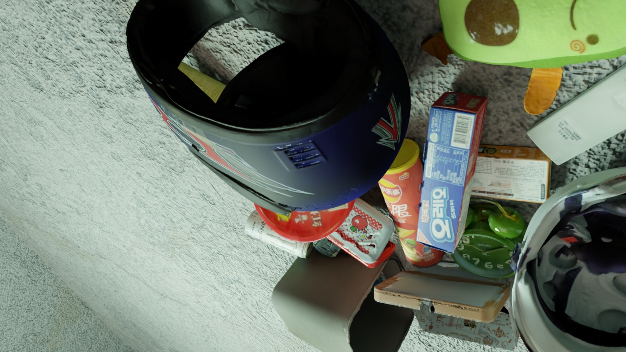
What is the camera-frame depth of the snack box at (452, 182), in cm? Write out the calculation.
Opposite edges: (461, 93), (433, 247)
True size parallel to the image plane ≈ 20.2 cm
Apparent size = √((461 - 433)² + (247 - 93)²) = 157 px
Focal length ≈ 450 px
Depth = focal length × true size / apparent size = 450 × 20.2 / 157 = 57.9 cm
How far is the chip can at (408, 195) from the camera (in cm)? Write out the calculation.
Opposite edges: (404, 139), (432, 264)
True size parallel to the image plane ≈ 19.7 cm
Apparent size = √((432 - 404)² + (264 - 139)²) = 128 px
Depth = focal length × true size / apparent size = 450 × 19.7 / 128 = 69.3 cm
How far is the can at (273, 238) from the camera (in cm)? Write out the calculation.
Opposite edges: (246, 220), (307, 256)
True size parallel to the image plane ≈ 14.8 cm
Apparent size = √((307 - 246)² + (256 - 220)²) = 71 px
Depth = focal length × true size / apparent size = 450 × 14.8 / 71 = 93.8 cm
